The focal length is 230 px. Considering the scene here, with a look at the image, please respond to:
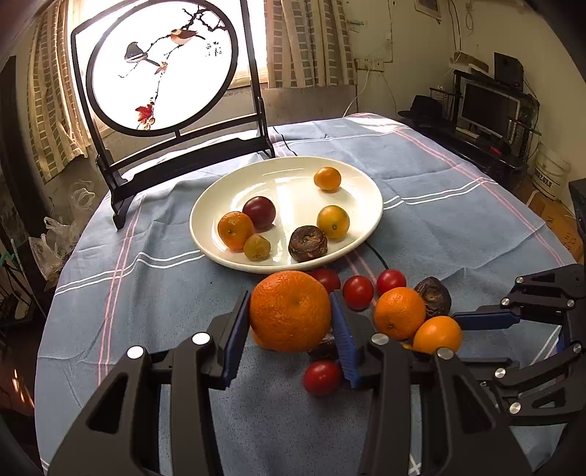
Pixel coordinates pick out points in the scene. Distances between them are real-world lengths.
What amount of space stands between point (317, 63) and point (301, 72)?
10.3 cm

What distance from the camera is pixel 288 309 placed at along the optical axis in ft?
0.326

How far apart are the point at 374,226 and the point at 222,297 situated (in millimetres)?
173

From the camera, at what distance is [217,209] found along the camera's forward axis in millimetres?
317

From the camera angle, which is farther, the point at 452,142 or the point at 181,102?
the point at 452,142

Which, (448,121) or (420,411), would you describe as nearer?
(420,411)

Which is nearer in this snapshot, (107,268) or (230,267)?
(230,267)

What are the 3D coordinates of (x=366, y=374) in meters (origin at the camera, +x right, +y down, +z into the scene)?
(0.026, 0.045, 0.063)

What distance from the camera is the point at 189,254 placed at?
0.274 meters

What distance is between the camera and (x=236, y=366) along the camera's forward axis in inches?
3.03

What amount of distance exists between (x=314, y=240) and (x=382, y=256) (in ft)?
0.273

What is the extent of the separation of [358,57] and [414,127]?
0.521 meters

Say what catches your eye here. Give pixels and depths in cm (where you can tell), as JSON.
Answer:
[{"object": "white plate", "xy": [361, 182], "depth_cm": 31.0}, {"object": "large mandarin", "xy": [289, 311], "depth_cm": 9.9}, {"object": "black stand", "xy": [160, 69], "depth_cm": 26.7}, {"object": "monitor", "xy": [487, 106]}]

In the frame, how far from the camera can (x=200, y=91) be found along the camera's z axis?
331 mm

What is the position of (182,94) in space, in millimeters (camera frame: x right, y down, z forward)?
(-199, -273, 319)

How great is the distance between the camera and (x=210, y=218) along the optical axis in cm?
29.9

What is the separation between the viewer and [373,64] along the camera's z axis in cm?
91.6

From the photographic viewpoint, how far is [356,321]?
0.089 metres
